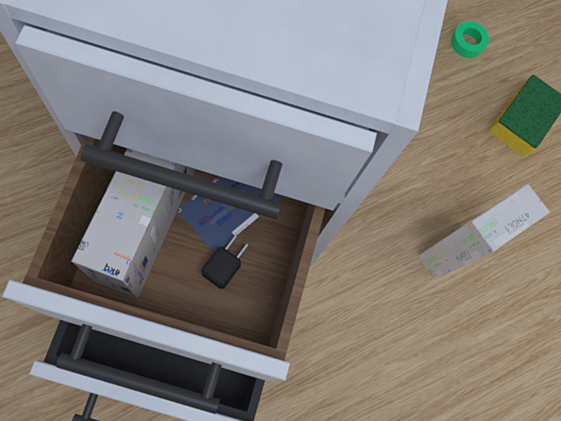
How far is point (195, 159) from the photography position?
0.392m

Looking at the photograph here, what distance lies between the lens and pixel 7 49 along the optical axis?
0.843 metres

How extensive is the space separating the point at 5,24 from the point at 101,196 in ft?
0.703

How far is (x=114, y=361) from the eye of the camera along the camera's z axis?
1.972 ft

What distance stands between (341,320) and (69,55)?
562mm

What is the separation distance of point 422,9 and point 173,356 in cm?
43.6

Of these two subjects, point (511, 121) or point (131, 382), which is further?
point (511, 121)

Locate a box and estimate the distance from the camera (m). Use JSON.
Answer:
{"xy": [484, 233], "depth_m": 0.643}

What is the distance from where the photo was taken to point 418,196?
84.6 centimetres

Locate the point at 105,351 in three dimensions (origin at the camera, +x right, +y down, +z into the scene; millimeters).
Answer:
(-184, 148, 603)

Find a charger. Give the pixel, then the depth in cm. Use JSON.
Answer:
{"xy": [222, 266], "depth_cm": 49.5}

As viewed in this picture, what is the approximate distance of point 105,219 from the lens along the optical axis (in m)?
0.427

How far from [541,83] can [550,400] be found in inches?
18.30

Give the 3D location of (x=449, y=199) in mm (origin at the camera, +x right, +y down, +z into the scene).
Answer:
(251, -16, 850)

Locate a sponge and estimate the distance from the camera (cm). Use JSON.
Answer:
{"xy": [528, 116], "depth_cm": 86.0}

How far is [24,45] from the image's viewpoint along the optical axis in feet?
1.005

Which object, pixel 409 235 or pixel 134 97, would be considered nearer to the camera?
pixel 134 97

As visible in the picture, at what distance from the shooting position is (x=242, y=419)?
51.6cm

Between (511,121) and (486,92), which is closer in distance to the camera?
(511,121)

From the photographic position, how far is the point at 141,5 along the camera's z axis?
0.304m
